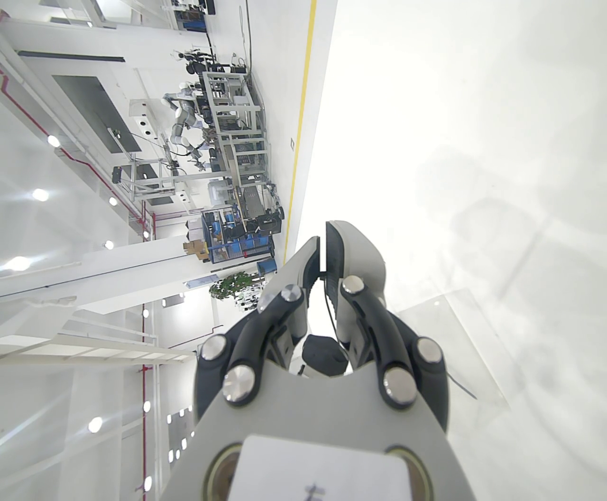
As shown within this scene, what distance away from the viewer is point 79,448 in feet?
14.797

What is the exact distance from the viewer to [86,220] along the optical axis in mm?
5856

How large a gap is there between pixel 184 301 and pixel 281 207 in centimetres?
580.4

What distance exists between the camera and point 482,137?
0.468ft

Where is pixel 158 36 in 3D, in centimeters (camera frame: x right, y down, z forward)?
(-465.6, -565.3, 602.0)

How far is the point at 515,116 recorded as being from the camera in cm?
12.5

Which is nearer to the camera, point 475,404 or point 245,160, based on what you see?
point 475,404

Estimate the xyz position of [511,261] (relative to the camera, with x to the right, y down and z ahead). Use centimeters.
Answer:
(12.7, 1.8, 14.2)

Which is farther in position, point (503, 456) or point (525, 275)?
point (503, 456)

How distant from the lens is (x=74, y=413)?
4722mm

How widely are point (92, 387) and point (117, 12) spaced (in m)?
9.849

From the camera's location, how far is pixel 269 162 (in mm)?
4133

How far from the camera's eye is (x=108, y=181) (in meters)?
6.813

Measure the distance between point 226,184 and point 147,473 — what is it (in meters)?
7.883

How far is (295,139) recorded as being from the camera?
2.526 metres

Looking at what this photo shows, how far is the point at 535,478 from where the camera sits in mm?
155

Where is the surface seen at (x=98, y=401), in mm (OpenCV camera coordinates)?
(-5645, 4210, 5309)

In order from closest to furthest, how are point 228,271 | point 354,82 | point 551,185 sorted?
point 551,185, point 354,82, point 228,271

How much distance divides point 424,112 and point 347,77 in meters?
0.138

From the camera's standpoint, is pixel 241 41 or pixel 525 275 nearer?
pixel 525 275

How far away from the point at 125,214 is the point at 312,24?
8877 mm

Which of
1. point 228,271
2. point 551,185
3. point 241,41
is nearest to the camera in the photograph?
point 551,185

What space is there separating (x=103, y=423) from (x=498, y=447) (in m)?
8.739
